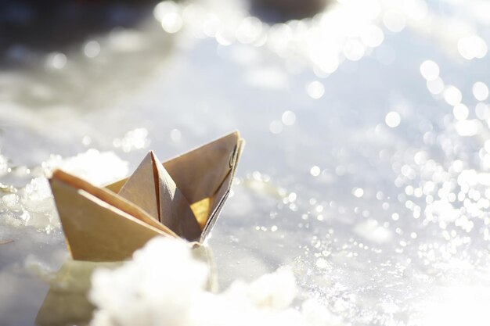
How much distance separates the camera from the paper boat near [146, 202]? [inches] Round it.
Answer: 33
